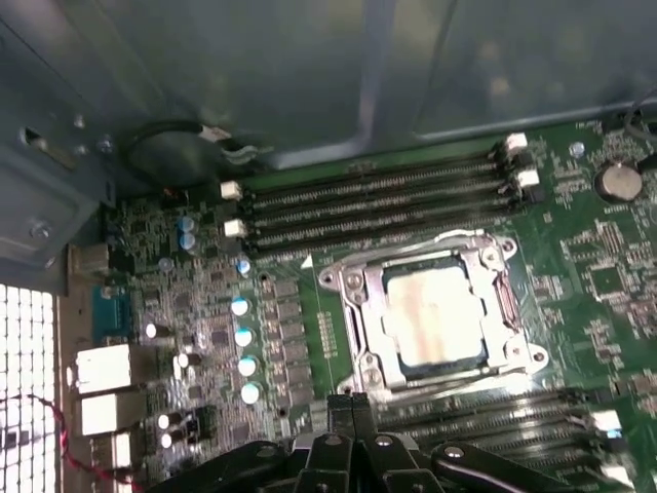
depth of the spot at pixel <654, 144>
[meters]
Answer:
Around 0.215 m.
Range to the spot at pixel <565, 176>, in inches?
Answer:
Approximately 8.6 in.
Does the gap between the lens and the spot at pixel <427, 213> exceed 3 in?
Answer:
Yes
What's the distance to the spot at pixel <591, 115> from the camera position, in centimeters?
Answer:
Roughly 22.2 cm.
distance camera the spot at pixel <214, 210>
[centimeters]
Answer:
It's roughly 21.9 cm from the lens.
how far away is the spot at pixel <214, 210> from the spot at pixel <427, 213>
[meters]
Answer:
0.114 m or so.
